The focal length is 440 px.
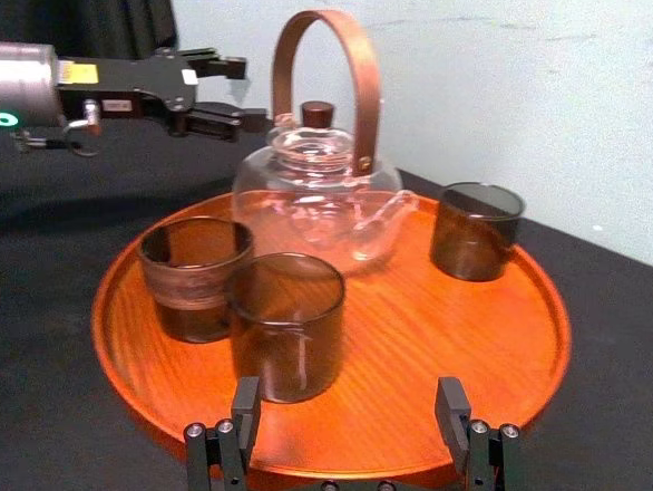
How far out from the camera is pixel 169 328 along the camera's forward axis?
0.281 m

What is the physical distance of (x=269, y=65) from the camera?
29.93 inches

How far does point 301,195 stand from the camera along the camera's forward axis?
326 mm

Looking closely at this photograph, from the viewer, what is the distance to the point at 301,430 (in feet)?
0.759

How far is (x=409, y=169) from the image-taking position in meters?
0.597

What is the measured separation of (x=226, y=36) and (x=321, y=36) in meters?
0.270

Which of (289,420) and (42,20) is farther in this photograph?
(42,20)

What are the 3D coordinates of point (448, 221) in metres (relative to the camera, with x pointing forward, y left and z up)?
(0.351, -0.098, 0.019)

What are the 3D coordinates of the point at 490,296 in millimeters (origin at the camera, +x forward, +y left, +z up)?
(341, -129, -40)

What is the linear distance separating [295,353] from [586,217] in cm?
36.4

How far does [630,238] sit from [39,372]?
499 mm

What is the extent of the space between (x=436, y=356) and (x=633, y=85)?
304 millimetres

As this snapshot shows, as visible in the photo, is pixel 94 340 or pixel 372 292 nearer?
pixel 94 340

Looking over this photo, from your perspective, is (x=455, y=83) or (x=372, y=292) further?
(x=455, y=83)

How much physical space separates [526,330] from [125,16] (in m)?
0.979

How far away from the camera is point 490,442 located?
5.74 inches

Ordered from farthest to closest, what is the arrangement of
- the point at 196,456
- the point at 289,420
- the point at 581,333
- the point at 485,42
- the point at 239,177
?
the point at 485,42, the point at 239,177, the point at 581,333, the point at 289,420, the point at 196,456

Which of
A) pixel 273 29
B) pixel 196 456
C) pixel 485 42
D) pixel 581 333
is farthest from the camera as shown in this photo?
pixel 273 29

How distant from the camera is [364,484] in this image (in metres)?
0.122

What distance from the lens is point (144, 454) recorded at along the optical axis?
219mm

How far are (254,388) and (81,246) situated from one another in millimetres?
304

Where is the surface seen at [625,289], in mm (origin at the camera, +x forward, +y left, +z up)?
(361, -251, -37)

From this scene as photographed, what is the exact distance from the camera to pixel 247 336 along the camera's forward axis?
225mm
